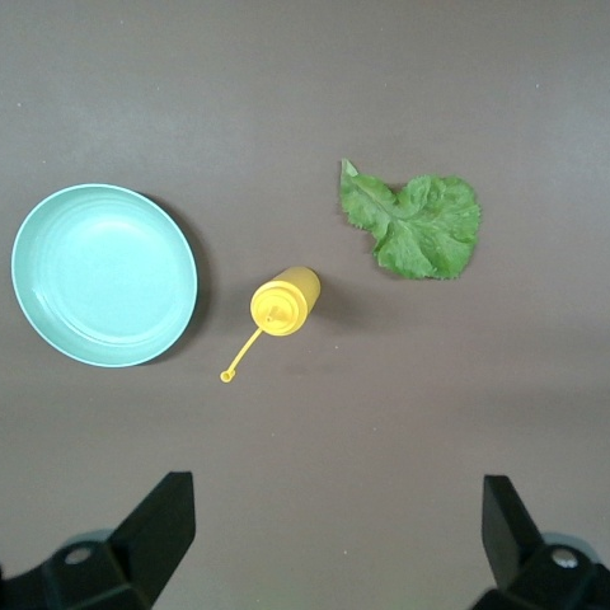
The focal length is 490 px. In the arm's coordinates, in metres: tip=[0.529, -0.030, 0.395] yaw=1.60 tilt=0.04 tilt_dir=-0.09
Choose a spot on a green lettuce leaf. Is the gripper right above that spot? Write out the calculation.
Green lettuce leaf: pixel (425, 228)
Going straight down, the gripper lands at: (364, 304)
Error right in the image: about 0.068 m
Error up in the image: about 0.085 m
Image right, in the arm's axes = (cos(yaw), sin(yaw)) = (cos(1.60), sin(1.60)) = (-0.029, 1.000)
Image up, in the arm's axes = (-sin(yaw), cos(yaw)) = (-1.000, -0.029)
Move = error right * image right + error up * image up = 0.068 * (-0.029, 1.000) + 0.085 * (-1.000, -0.029) = (-0.087, 0.066) m
Target = tip + move = (0.529, -0.030) + (-0.087, 0.066) = (0.442, 0.036) m
Distance to move = sqrt((-0.087)^2 + 0.066^2) = 0.109 m
Lined up (within 0.02 m)? 0.109 >= 0.02, so no
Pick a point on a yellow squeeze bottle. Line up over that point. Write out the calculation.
Yellow squeeze bottle: pixel (284, 301)
Going straight down, the gripper lands at: (364, 304)
Error right in the image: about -0.062 m
Error up in the image: about 0.027 m
Image right, in the arm's axes = (cos(yaw), sin(yaw)) = (cos(1.60), sin(1.60)) = (-0.029, 1.000)
Image up, in the arm's axes = (-sin(yaw), cos(yaw)) = (-1.000, -0.029)
Move = error right * image right + error up * image up = -0.062 * (-0.029, 1.000) + 0.027 * (-1.000, -0.029) = (-0.025, -0.063) m
Target = tip + move = (0.529, -0.030) + (-0.025, -0.063) = (0.504, -0.093) m
Distance to move = sqrt((-0.025)^2 + (-0.063)^2) = 0.068 m
Lined up before moving (within 0.02 m)? 0.068 >= 0.02, so no
